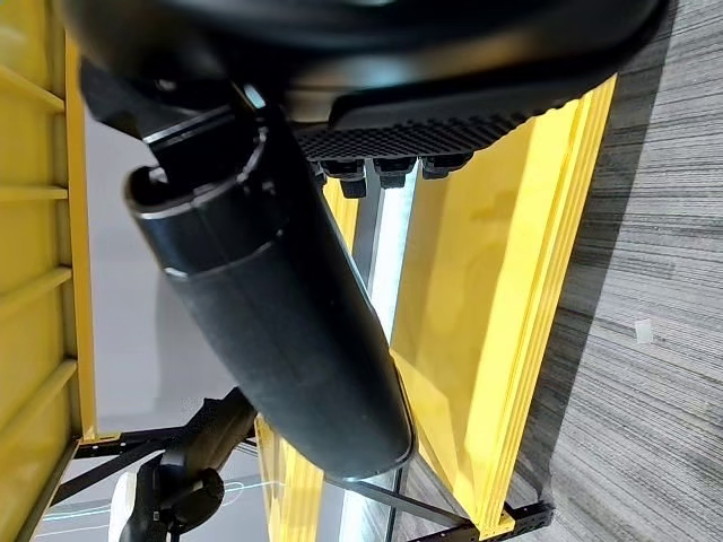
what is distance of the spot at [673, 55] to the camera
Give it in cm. 58.2 cm
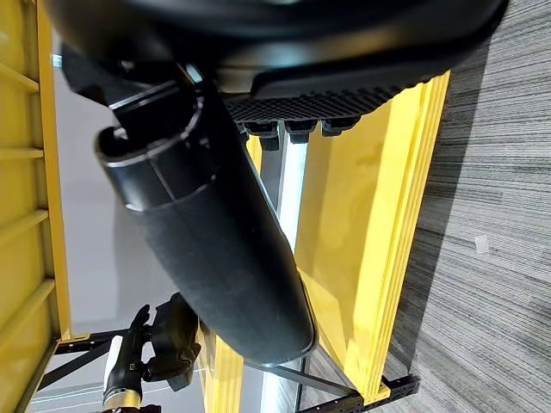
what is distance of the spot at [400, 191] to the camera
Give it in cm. 51.4 cm
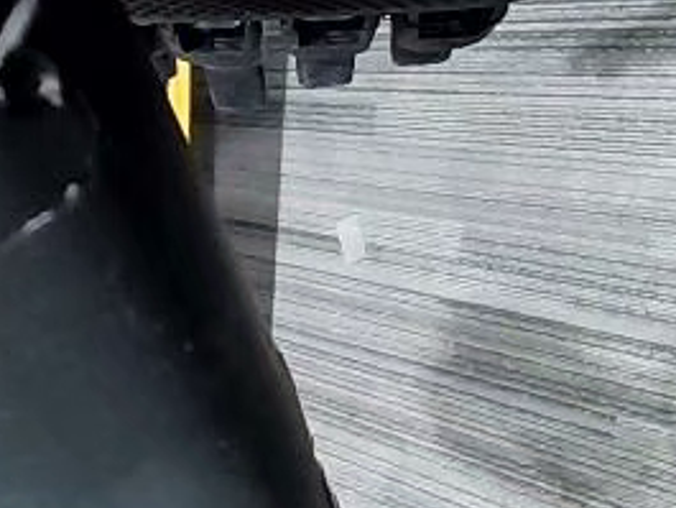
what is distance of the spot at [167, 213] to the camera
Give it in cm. 5.9 cm
